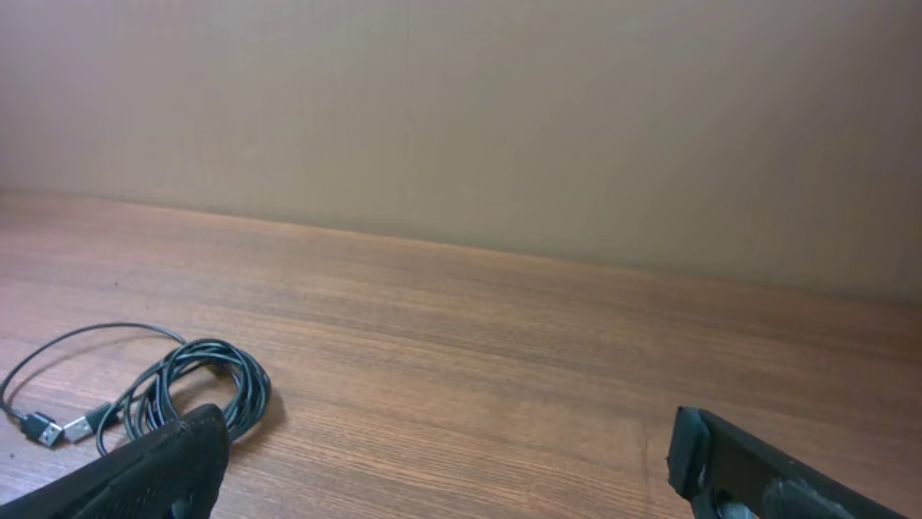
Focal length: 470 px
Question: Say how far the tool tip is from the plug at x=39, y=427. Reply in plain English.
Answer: From the end effector fingertips to the plug at x=39, y=427 it is 0.368 metres.

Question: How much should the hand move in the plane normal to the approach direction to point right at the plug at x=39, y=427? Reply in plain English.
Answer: To center the plug at x=39, y=427 on the tool axis, the gripper moves 0.285 metres left and 0.165 metres down.

